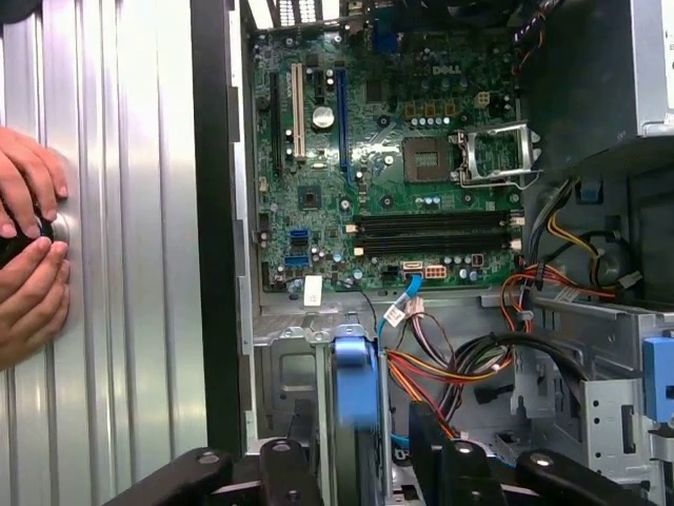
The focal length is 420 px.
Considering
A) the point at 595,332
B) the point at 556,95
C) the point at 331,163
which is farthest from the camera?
the point at 331,163

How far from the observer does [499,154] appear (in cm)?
38.8

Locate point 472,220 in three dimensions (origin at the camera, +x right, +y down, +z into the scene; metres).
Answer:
(0.124, -0.035, 0.382)

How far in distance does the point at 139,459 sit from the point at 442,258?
0.354m

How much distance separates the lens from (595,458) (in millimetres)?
241

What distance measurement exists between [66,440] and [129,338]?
118mm

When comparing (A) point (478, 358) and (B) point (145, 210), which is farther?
(B) point (145, 210)

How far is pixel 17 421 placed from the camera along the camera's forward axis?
1.336ft

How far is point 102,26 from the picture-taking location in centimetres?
40.9

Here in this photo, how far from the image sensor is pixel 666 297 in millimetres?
351

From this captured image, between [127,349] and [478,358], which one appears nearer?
[478,358]

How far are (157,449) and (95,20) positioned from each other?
42.9 centimetres

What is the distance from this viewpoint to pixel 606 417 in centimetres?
24.1

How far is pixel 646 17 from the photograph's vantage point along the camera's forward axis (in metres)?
0.247

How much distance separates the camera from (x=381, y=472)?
255 millimetres

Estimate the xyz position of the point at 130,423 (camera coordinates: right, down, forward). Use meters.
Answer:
(-0.205, 0.163, 0.408)

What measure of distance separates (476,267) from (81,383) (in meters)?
0.399
